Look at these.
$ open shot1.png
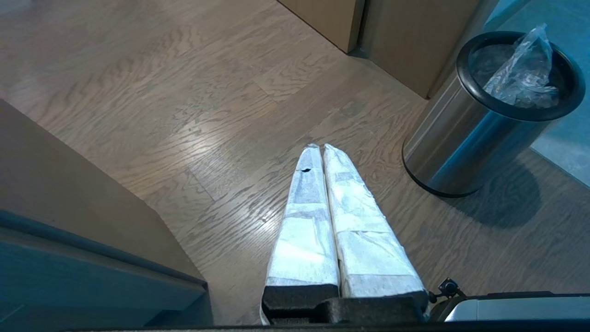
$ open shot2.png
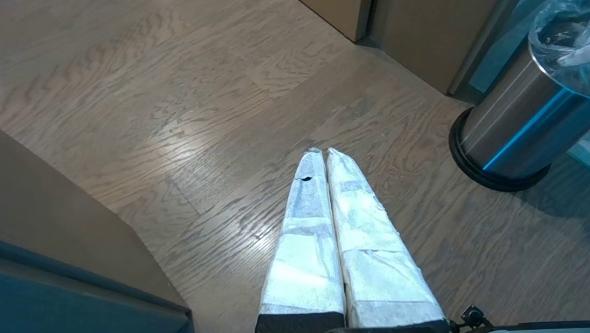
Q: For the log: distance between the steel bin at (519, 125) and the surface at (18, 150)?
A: 80.8 cm
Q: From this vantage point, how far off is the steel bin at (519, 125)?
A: Depth: 64.5 cm.
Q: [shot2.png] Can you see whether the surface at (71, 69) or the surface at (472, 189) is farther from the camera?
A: Looks like the surface at (71, 69).
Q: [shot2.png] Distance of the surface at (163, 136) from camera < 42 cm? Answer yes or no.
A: No
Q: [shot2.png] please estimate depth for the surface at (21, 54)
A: Looks like 103.4 cm.
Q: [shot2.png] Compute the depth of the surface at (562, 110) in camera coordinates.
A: 57.2 cm, roughly.
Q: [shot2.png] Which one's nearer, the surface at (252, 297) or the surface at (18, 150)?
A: the surface at (18, 150)
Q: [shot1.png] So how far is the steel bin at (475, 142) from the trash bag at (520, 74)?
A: About 14.3 cm apart.
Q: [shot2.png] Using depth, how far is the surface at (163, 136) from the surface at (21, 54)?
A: Best guess: 55.9 cm.
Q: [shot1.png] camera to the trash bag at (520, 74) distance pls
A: I'd say 54.3 cm.
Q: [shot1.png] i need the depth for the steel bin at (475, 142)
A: 57.6 cm, roughly.
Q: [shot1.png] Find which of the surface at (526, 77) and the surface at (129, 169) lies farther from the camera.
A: Looks like the surface at (129, 169).
